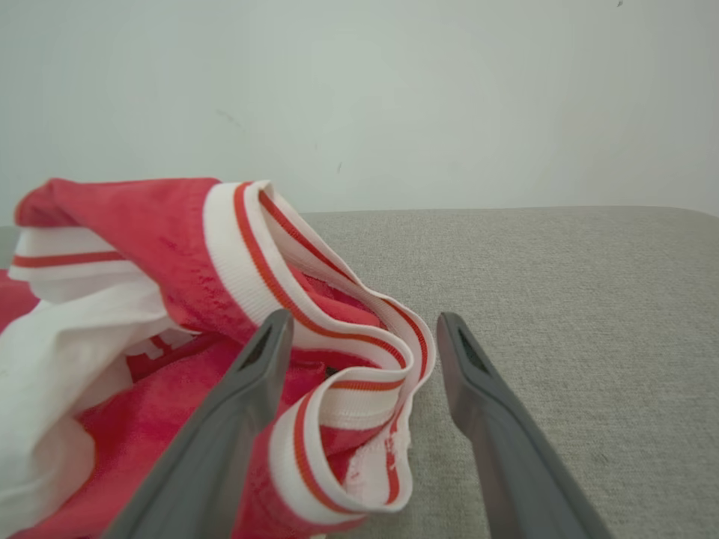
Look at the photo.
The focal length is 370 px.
Estimate the camera's range to the red cloth at pixel (x=174, y=247).
115 mm
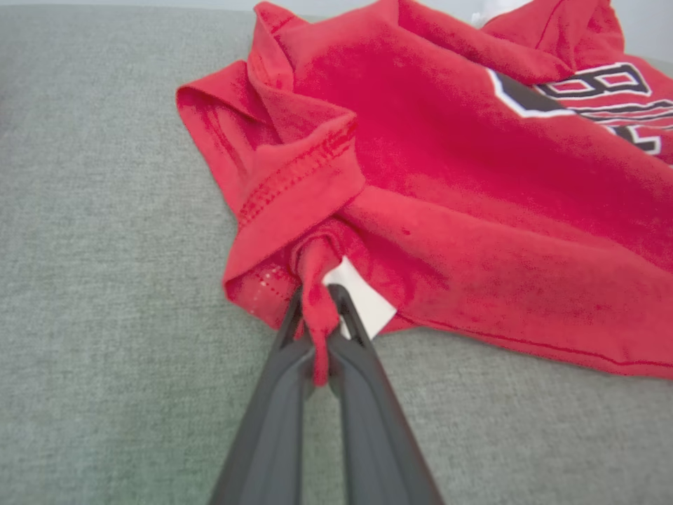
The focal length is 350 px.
Estimate the camera's range to the spot at (x=9, y=367).
94 mm
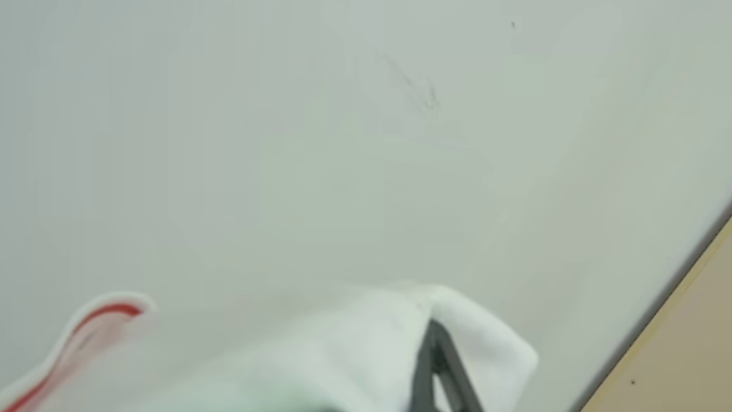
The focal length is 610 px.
Estimate the camera's range to the spot at (x=137, y=214).
426 mm
